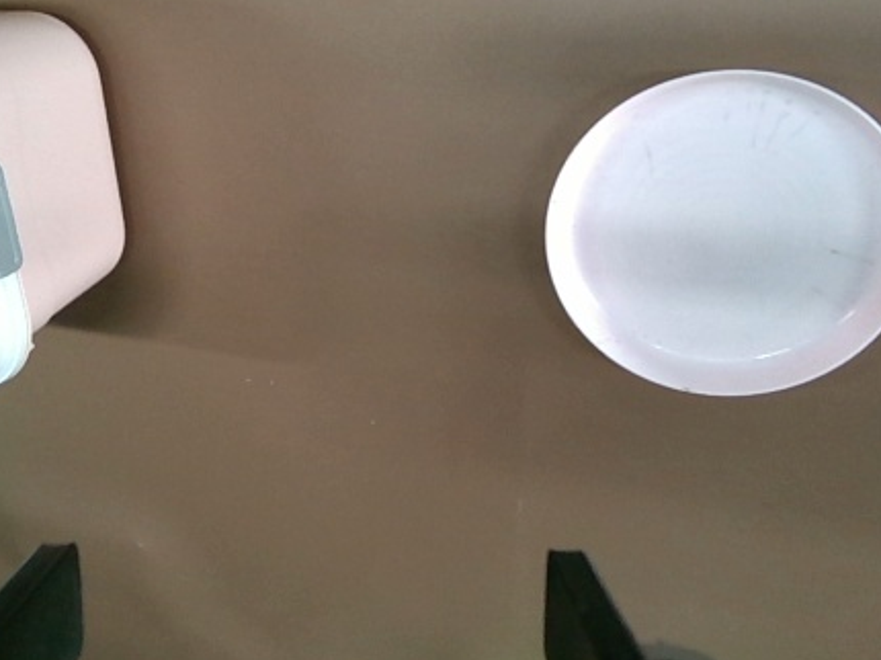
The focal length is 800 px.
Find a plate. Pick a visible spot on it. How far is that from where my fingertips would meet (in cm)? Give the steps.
Where the fingertips would meet: at (321, 569), depth ~ 16.4 cm
Plate: at (734, 220), depth ~ 42.8 cm
Ahead = object depth - fingertip depth = 42.8 - 16.4 = 26.4 cm
Right of the fingertips ~ 20.6 cm
Down from the fingertips ~ -9.2 cm
Straight-line distance = sqrt(ahead**2 + right**2 + down**2) = sqrt(26.4**2 + 20.6**2 + (-9.2)**2) = 34.7 cm
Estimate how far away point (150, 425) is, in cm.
67.1
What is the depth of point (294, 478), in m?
0.633
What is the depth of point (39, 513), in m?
0.782
